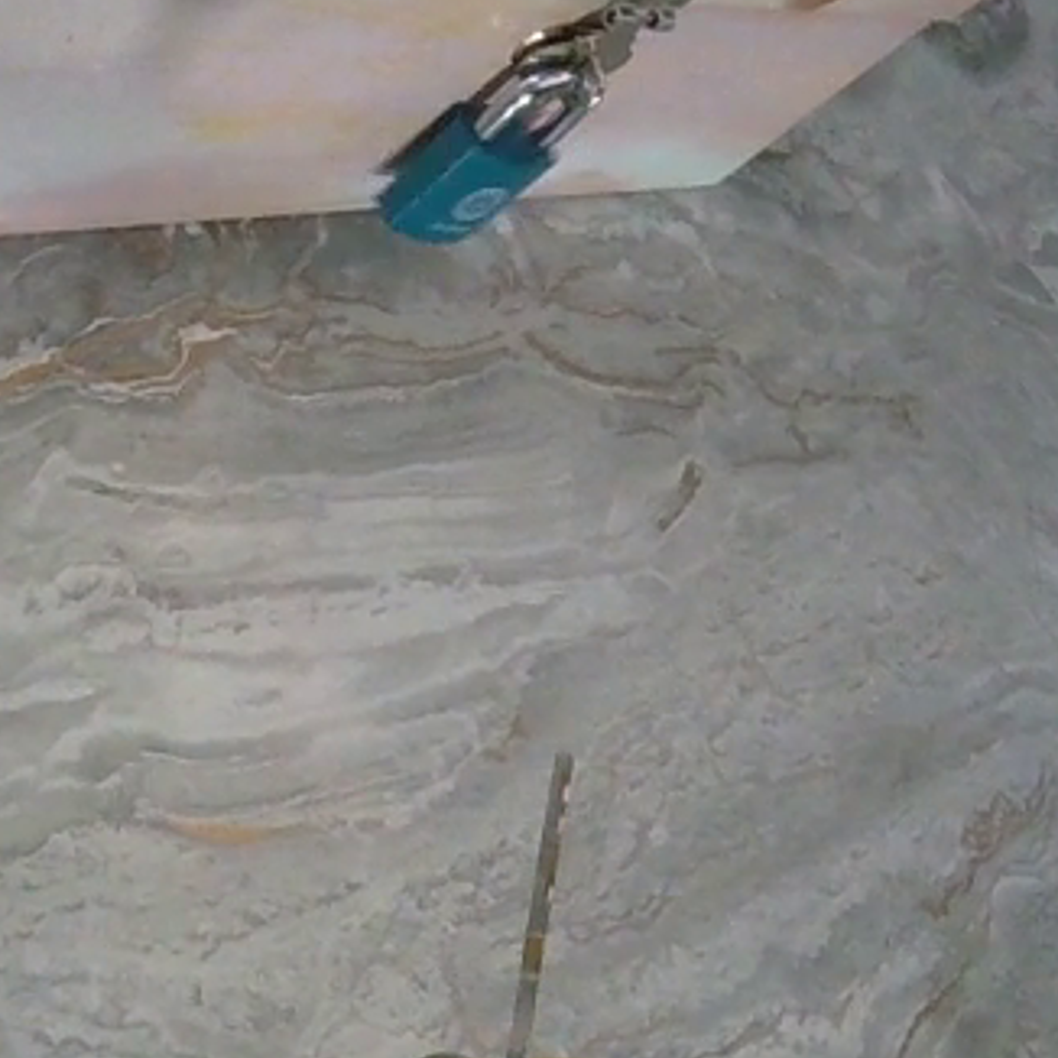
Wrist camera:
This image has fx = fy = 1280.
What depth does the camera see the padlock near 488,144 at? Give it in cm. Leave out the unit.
21.9
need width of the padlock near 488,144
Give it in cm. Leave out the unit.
2.0
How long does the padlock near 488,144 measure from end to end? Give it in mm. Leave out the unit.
48
